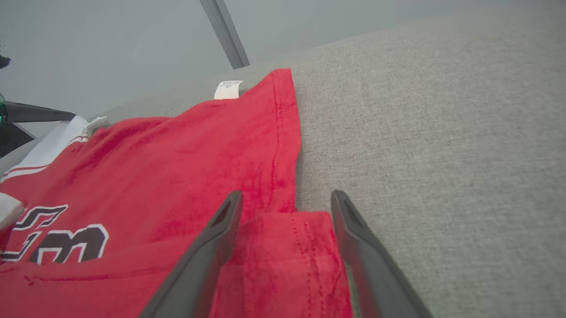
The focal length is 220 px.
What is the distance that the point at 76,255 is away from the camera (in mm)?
142

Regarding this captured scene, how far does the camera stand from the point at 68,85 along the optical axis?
67.7cm

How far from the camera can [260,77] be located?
0.24 metres

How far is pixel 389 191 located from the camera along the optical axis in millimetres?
112

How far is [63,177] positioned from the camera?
20.5 centimetres

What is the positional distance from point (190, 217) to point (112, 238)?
0.06 m

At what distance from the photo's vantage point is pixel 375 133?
0.457 ft

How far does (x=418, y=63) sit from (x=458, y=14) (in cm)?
12.9

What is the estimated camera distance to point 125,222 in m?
0.15

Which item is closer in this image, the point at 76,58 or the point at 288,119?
the point at 288,119

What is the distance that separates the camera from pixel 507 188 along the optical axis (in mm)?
97

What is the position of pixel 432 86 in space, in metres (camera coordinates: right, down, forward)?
(0.108, -0.065, 0.155)

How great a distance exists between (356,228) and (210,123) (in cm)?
16.0

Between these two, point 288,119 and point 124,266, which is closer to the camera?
point 124,266

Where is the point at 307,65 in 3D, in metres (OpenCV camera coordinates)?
(0.026, -0.121, 0.237)

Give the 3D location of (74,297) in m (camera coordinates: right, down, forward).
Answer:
(-0.117, 0.067, 0.115)

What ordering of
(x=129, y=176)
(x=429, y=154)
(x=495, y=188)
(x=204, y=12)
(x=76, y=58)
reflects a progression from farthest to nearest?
(x=76, y=58)
(x=204, y=12)
(x=129, y=176)
(x=429, y=154)
(x=495, y=188)

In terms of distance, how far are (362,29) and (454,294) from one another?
57.2 centimetres

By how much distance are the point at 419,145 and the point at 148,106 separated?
1.019 ft

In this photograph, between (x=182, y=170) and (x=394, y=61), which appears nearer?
(x=182, y=170)

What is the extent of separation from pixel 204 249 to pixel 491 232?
0.377 feet

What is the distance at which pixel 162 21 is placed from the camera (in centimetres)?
53.0

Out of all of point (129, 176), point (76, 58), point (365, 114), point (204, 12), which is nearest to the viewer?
point (365, 114)
